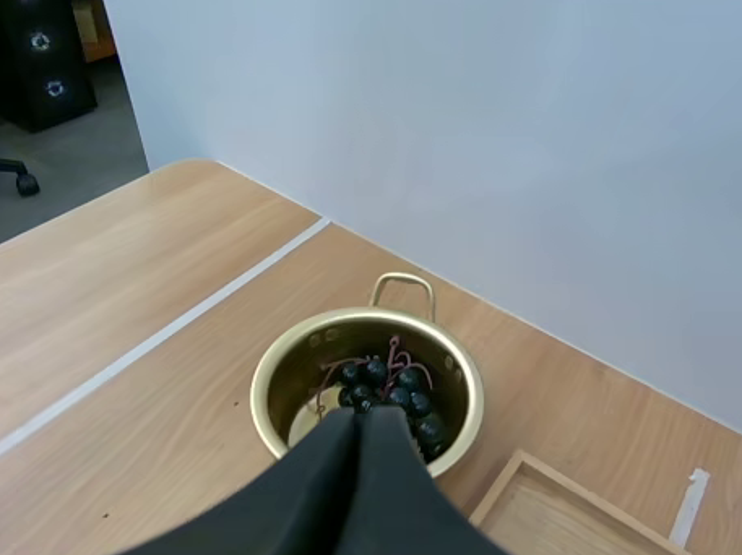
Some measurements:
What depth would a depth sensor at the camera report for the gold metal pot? Roughly 48.8 cm.
